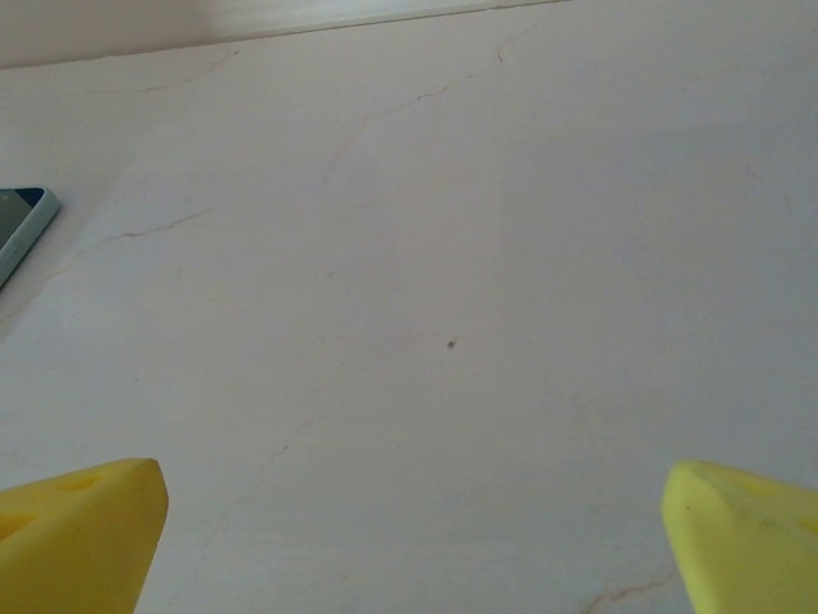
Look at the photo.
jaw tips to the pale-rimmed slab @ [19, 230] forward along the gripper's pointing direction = 0.188 m
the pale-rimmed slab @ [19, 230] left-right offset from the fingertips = 0.213 m to the left
